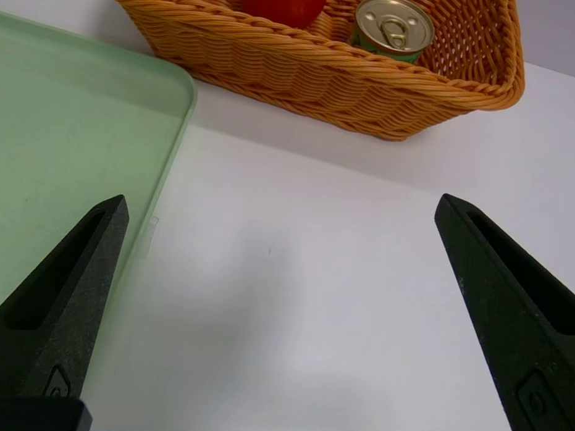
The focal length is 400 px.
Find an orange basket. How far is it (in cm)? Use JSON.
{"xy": [296, 68], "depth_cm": 27.6}
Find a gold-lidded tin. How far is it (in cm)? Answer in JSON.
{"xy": [394, 28], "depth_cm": 32.8}
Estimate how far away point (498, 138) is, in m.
0.361
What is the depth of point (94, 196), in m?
0.267
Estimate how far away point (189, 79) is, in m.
0.311
